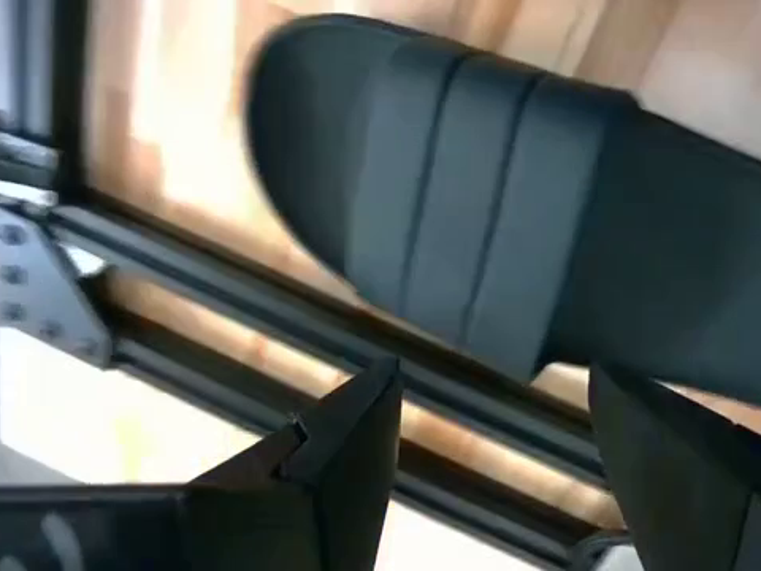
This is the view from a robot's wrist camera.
<question>To center the gripper on the black rubber slide at pixel [535, 219], go left or right? Format: JSON</question>
<answer>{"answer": "right"}</answer>
<question>Along the approach vector, what's the offset from the TCP to the black rubber slide at pixel [535, 219] in cm? Format: JSON</question>
<answer>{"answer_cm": 5.5}</answer>
<question>In camera terms, does the TCP go up or down to point at the black rubber slide at pixel [535, 219]? Format: JSON</question>
<answer>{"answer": "up"}</answer>
